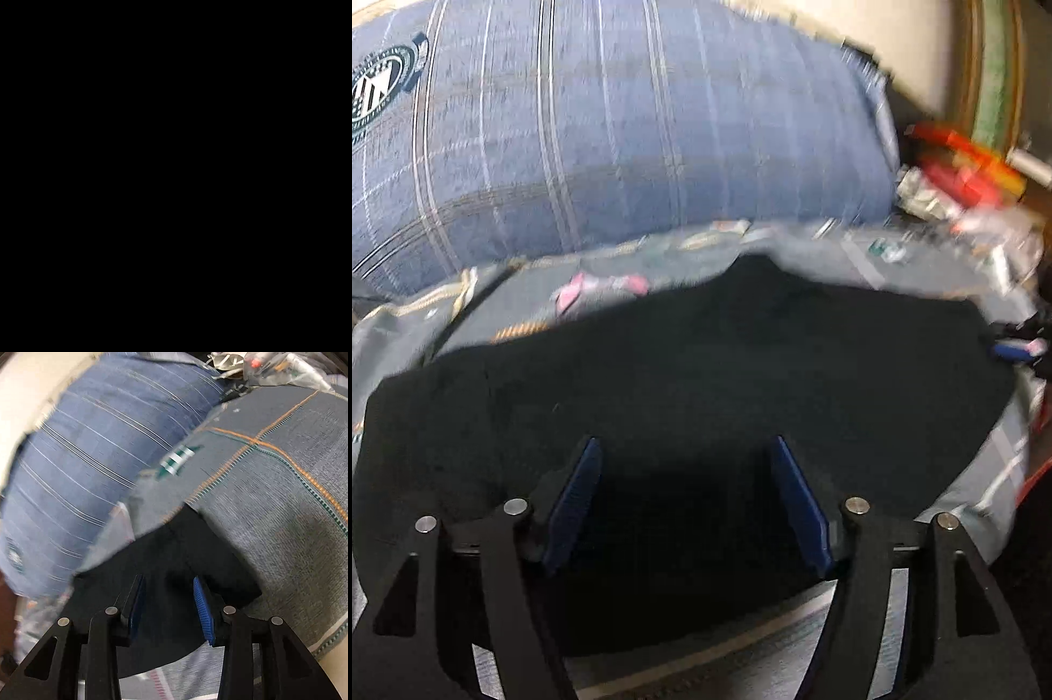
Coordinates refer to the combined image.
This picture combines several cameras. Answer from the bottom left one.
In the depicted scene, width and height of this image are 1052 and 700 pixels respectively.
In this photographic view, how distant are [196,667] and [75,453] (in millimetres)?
556

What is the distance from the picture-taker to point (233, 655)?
45mm

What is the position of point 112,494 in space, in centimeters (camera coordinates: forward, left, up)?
(46.2, 18.1, 9.7)

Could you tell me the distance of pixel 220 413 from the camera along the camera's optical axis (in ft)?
0.988

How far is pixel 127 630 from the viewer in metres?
0.061

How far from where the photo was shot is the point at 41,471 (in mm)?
396

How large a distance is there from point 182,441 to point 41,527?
0.538 m

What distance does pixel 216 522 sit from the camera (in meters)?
0.164

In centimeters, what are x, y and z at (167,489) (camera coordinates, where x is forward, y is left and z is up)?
(26.4, 1.1, 6.0)

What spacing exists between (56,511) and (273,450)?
58.2 centimetres

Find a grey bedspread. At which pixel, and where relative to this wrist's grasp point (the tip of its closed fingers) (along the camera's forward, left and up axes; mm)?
(284,502), offset (-3, -103, 67)

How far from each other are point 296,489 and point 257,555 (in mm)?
74

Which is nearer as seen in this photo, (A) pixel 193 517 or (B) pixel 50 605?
(A) pixel 193 517

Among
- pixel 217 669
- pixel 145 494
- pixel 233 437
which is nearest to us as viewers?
pixel 217 669

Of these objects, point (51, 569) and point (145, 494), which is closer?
point (145, 494)

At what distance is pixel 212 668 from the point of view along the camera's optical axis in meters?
0.096

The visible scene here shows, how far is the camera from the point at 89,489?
44.0cm

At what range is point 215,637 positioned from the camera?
0.191ft
